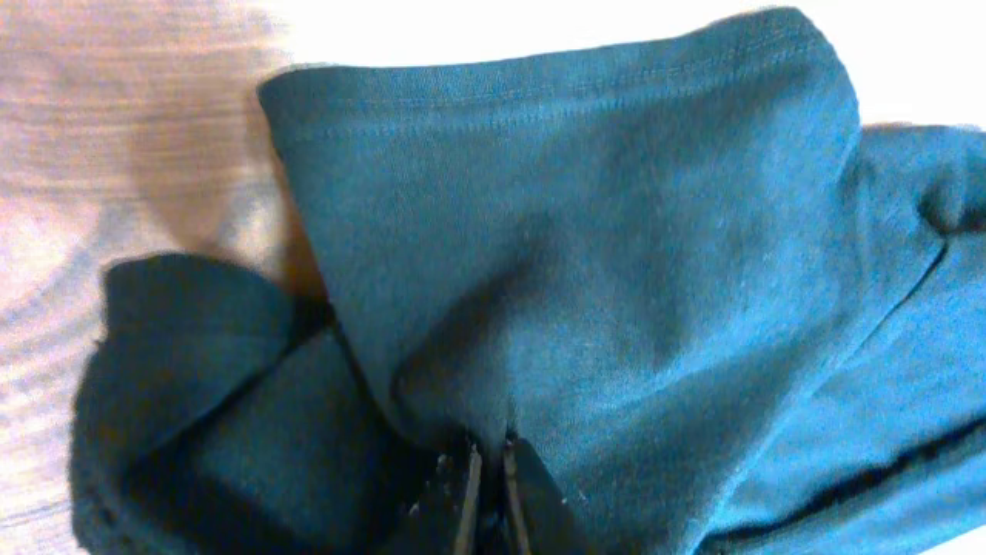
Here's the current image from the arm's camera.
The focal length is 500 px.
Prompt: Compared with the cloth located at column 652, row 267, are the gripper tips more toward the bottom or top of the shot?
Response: bottom

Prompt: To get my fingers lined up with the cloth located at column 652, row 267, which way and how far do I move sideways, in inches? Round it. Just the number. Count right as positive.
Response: +2

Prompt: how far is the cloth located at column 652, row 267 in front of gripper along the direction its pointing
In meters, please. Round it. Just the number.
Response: 0.07

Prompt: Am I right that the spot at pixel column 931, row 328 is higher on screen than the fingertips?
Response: yes

